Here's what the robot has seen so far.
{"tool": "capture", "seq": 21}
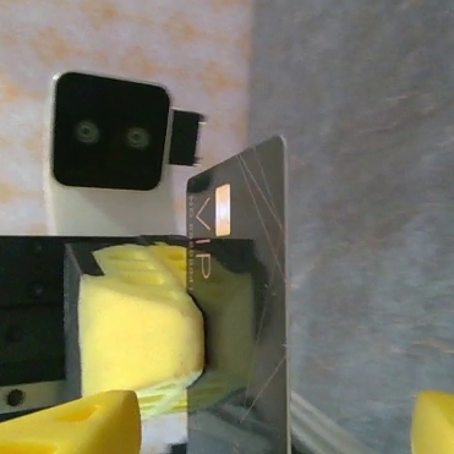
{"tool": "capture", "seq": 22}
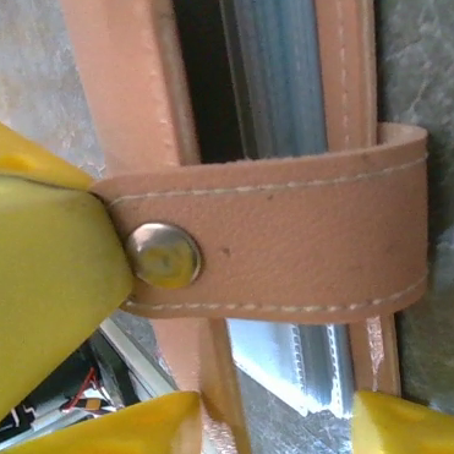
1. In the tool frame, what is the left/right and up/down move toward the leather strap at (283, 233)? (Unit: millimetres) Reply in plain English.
To aim the arm at the leather strap at (283, 233), jog it 1 mm right and 47 mm up.
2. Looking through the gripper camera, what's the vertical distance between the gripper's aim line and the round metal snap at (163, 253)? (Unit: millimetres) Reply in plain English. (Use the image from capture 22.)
To bring the jaws onto the round metal snap at (163, 253) vertically in the wrist view, the gripper should travel 43 mm up.
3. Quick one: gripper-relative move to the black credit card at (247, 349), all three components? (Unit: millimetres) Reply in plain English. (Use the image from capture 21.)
In the end effector's own frame, reaching the black credit card at (247, 349) takes a move of 6 mm left, 12 mm up and 5 mm forward.
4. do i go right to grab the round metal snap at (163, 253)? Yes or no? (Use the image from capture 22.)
no
